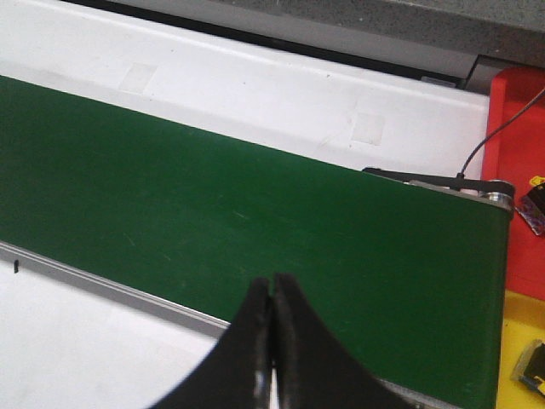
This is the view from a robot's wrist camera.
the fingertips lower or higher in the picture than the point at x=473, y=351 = higher
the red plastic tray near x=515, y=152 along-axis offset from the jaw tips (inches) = 12.6
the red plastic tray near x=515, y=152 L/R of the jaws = right
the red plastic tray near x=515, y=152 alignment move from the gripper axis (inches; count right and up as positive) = [9.6, -1.6]
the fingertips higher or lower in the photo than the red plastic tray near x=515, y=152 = lower
